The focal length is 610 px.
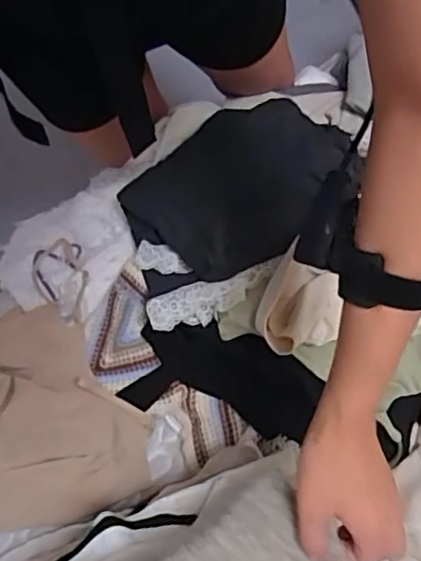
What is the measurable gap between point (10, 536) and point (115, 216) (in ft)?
1.365

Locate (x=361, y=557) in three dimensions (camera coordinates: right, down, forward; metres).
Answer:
(0.106, 0.196, 0.431)

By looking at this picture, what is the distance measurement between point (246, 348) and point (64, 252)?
289mm

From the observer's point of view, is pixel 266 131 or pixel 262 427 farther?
pixel 266 131

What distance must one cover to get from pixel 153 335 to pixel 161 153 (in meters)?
0.231

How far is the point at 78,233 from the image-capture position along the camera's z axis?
32.29 inches

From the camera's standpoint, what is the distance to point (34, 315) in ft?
2.632

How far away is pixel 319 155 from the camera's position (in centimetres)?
74.4

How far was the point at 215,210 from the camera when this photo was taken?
2.359 feet

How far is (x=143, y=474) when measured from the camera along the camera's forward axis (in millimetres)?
747

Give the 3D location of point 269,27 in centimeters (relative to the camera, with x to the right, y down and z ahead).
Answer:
(6.9, -29.8, 71.3)

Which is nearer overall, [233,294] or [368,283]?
[368,283]

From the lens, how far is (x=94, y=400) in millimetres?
732

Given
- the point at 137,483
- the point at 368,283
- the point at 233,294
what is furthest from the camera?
the point at 137,483

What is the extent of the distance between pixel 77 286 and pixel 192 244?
19.1 centimetres

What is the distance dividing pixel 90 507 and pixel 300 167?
48.3cm

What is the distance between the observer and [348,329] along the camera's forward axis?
40.4 cm

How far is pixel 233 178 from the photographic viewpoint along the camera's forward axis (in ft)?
2.447

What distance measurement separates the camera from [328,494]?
1.362ft

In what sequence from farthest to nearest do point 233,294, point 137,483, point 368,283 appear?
point 137,483 → point 233,294 → point 368,283

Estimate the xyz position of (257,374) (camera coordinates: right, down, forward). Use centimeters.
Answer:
(5.4, 10.7, 69.7)

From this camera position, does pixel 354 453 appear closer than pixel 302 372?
Yes

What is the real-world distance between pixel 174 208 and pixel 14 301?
10.54 inches
